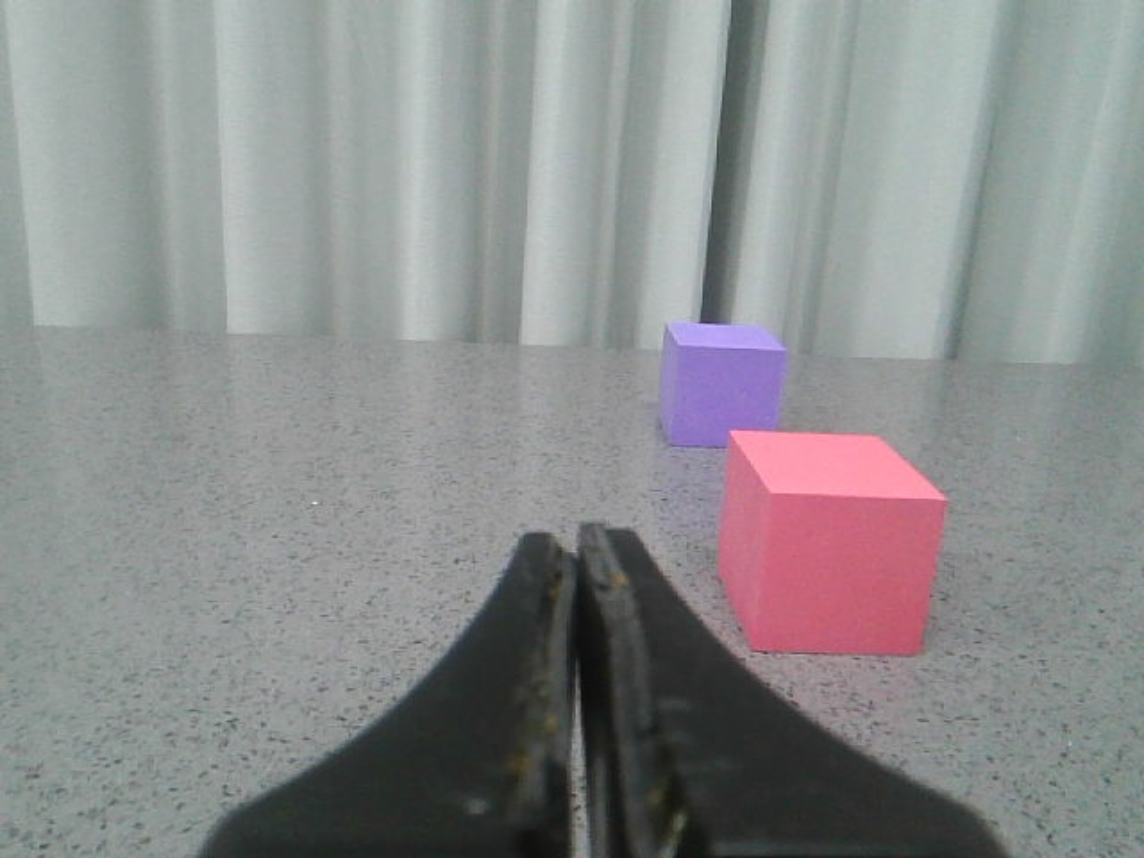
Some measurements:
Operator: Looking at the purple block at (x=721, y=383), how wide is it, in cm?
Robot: Approx. 7.2 centimetres.
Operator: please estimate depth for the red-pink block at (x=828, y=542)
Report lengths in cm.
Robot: Approx. 29.7 centimetres.
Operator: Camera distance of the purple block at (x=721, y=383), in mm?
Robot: Approx. 495 millimetres.
